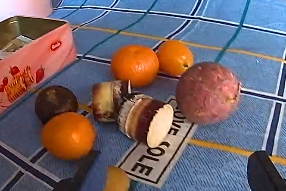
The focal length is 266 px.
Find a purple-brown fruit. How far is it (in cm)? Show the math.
Pixel: (207, 92)
Edges: (176, 89), (239, 98)
Apparent size = sqrt((239 - 176)^2 + (98 - 89)^2) = 64 px
Real size ≈ 4.8 cm
Depth = focal length * real size / apparent size = 266 * 4.8 / 64 = 19.9 cm
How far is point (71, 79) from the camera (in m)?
0.272
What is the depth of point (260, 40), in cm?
34.5
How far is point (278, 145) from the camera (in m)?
0.188
